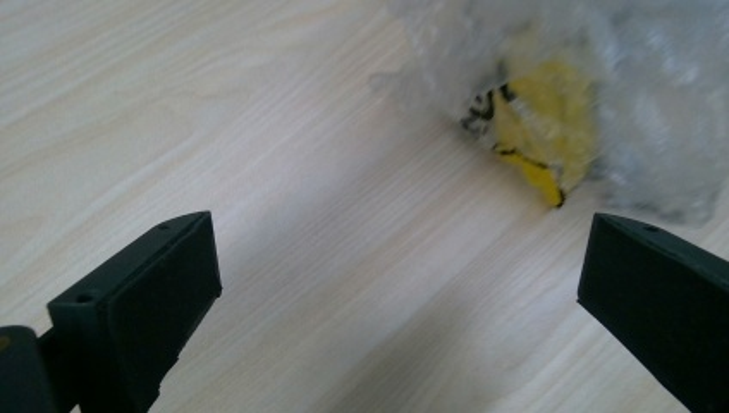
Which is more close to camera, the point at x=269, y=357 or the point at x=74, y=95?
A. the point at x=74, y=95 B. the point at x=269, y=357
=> B
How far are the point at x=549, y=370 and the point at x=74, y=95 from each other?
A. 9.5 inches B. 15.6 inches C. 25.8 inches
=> A
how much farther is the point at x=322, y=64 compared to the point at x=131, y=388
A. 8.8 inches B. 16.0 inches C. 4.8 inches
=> C
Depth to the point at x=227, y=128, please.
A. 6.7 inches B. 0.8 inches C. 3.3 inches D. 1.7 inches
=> A
